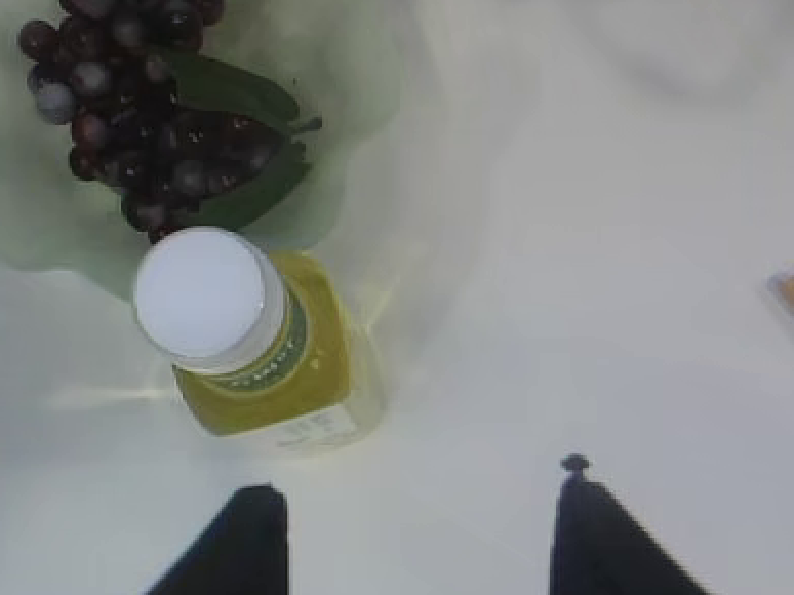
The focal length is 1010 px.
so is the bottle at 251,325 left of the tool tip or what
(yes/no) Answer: Yes.
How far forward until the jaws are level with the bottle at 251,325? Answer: Around 6 inches.
